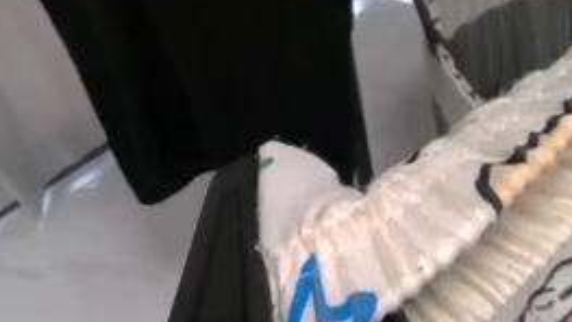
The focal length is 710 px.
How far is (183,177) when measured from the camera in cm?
92.4

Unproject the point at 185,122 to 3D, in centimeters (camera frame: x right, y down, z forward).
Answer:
(-12.2, -4.5, 84.7)

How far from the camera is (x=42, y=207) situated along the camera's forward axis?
1481 mm

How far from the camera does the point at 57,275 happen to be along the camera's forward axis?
4.432 ft

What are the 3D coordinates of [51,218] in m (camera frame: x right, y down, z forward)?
(-0.502, 0.123, 1.460)

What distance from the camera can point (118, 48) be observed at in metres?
0.761

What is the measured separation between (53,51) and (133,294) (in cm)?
51.2

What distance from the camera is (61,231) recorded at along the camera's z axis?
4.688 feet

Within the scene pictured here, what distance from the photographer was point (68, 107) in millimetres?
1472

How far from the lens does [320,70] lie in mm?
735

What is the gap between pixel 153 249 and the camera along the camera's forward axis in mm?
1348

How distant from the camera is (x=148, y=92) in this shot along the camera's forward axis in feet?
2.688

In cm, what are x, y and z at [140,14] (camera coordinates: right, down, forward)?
(-15.3, -15.2, 73.0)
